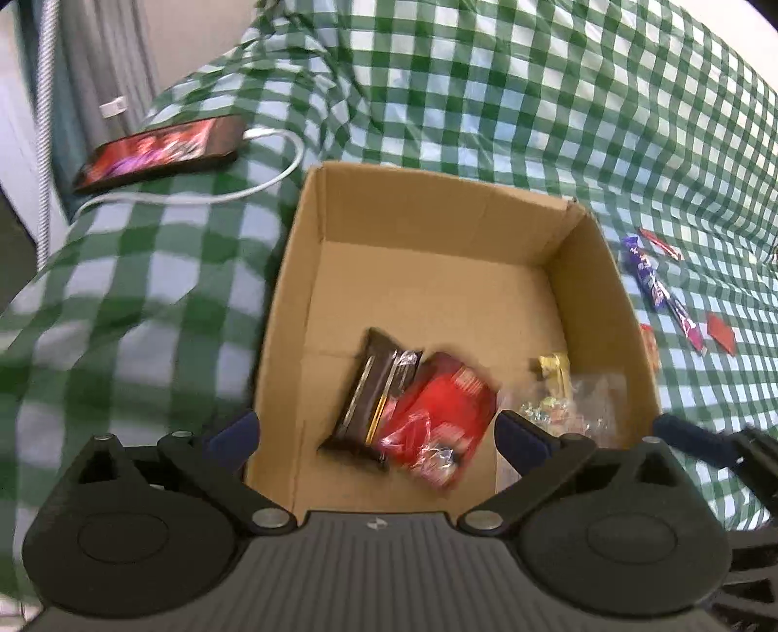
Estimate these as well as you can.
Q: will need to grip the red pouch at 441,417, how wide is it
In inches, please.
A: The real width of the red pouch at 441,417 is roughly 3.0 inches.
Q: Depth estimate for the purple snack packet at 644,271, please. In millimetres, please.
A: Relative to the camera, the purple snack packet at 644,271 sits at a depth of 421 millimetres.
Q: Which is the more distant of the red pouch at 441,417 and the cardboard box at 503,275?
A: Given the red pouch at 441,417 and the cardboard box at 503,275, the farther one from the lens is the cardboard box.
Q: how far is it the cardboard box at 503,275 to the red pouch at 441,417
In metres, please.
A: The distance separating the cardboard box at 503,275 and the red pouch at 441,417 is roughly 0.186 metres.
